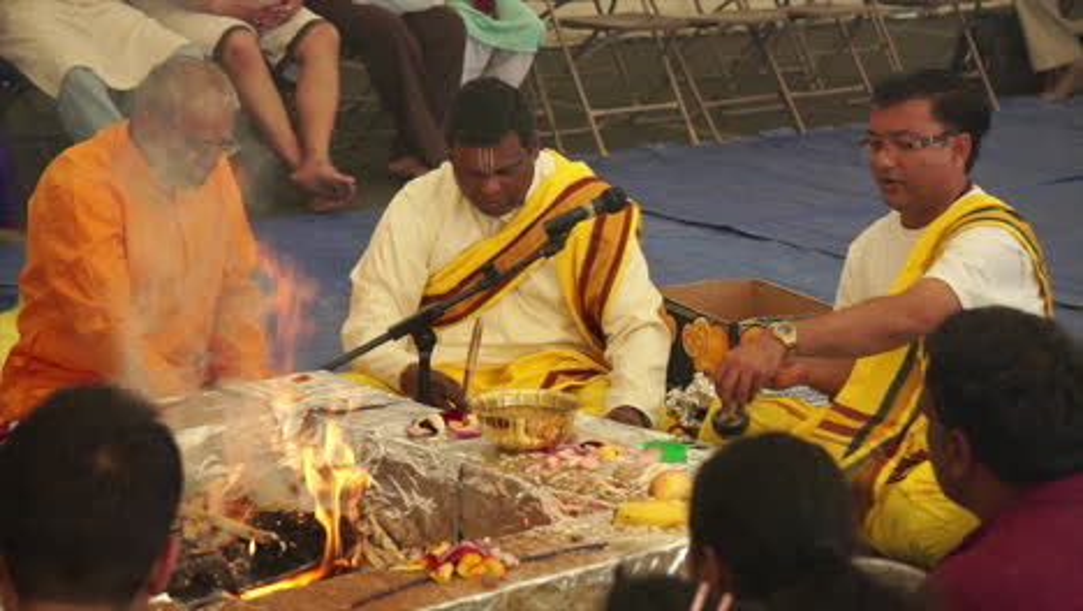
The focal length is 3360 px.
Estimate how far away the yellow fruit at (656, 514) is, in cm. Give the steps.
Opposite edges: (614, 513), (688, 514)
Physical size parallel to the image plane ~ 13.9 cm
Size in the image = sqrt((688 - 614)**2 + (514 - 513)**2) = 74 px
Distance from the camera = focal length * physical size / size in the image = 3360 * 13.9 / 74 = 631.1 cm
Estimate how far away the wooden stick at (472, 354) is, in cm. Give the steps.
Opposite edges: (480, 317), (464, 398)
Physical size parallel to the image plane ~ 20.1 cm
Size in the image = sqrt((480 - 464)**2 + (398 - 317)**2) = 83 px
Distance from the camera = focal length * physical size / size in the image = 3360 * 20.1 / 83 = 813.7 cm
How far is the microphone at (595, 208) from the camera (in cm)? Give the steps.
Opposite edges: (546, 233), (625, 194)
Physical size parallel to the image plane ~ 19.9 cm
Size in the image = sqrt((625 - 546)**2 + (233 - 194)**2) = 88 px
Distance from the camera = focal length * physical size / size in the image = 3360 * 19.9 / 88 = 759.8 cm
